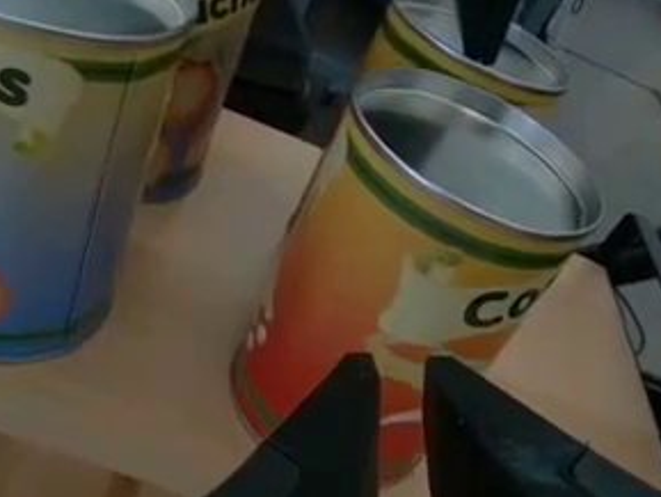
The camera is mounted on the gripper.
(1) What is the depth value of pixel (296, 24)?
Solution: Around 39.0cm.
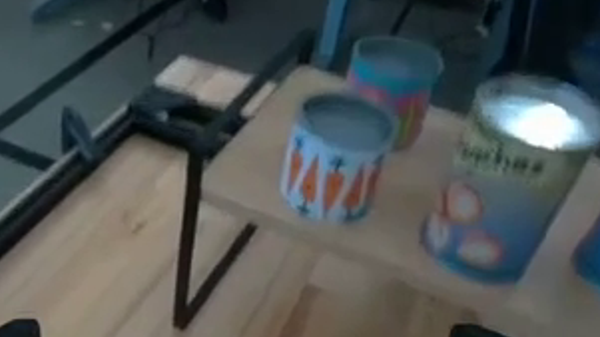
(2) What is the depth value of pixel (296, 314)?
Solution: Around 54.2cm.
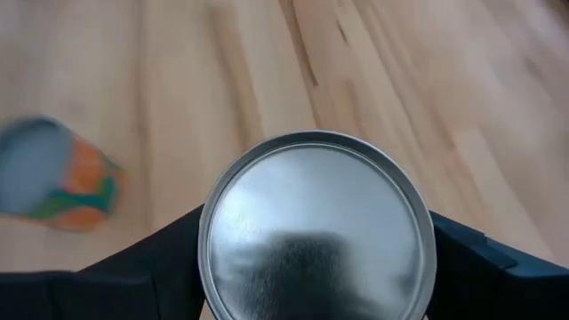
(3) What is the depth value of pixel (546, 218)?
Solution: Around 19.2cm.
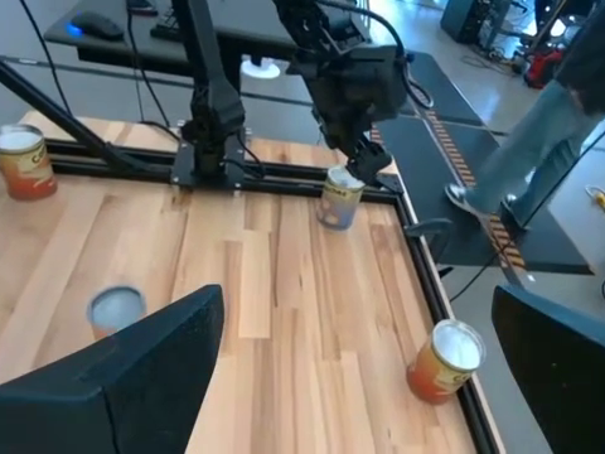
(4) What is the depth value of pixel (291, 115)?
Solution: Around 262.8cm.
